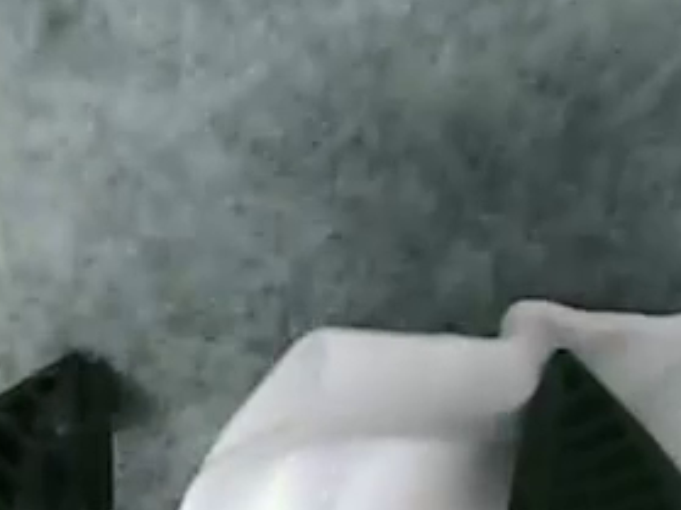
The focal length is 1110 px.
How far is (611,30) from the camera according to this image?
0.116 metres

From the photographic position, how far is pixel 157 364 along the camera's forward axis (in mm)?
133

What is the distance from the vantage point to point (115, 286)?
127mm

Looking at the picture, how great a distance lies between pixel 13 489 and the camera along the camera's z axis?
108 millimetres

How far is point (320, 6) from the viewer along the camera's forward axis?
0.365 ft

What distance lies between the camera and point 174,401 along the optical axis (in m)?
0.136

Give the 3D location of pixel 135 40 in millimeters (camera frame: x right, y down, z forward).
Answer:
(-21, -22, 111)

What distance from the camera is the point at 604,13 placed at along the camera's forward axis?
115mm

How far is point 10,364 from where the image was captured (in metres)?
0.131

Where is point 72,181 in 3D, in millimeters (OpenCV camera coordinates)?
(-29, -8, 119)

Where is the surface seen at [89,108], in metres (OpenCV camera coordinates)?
(-0.026, -0.015, 0.114)

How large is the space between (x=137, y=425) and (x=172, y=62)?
4.9 cm

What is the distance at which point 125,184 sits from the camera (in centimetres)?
12.0
